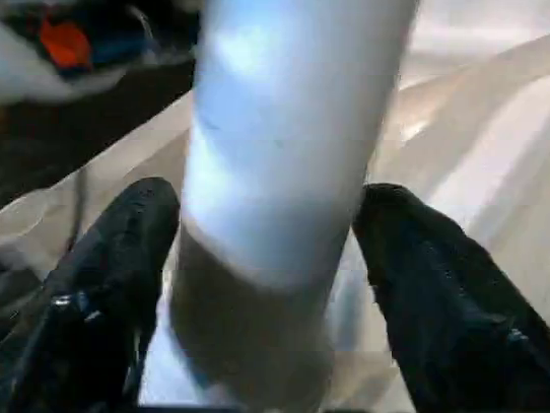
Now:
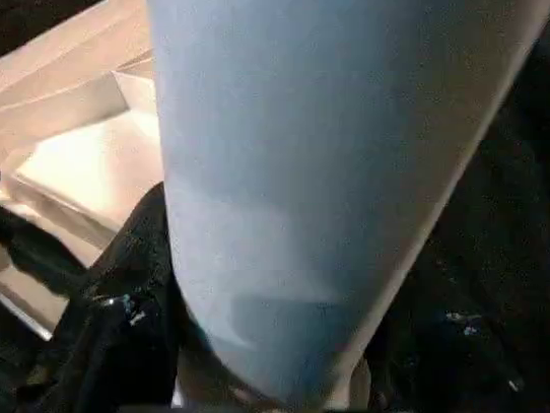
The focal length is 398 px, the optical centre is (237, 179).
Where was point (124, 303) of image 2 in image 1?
on the gripper
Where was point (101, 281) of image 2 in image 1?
on the gripper
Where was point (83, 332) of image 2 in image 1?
on the gripper
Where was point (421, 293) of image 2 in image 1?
on the gripper
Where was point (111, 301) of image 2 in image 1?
on the gripper
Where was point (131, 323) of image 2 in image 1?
on the gripper
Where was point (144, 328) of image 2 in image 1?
on the gripper
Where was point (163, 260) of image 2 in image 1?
on the gripper
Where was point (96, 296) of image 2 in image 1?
on the gripper
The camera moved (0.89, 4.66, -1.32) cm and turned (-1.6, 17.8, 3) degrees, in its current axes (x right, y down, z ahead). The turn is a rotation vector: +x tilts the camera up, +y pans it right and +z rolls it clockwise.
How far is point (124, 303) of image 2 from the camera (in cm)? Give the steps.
In image 1: it moves with the camera, so can't triangulate
Estimated depth ≈ 6.7 cm
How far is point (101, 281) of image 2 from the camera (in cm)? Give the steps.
In image 1: it moves with the camera, so can't triangulate
Estimated depth ≈ 7.1 cm
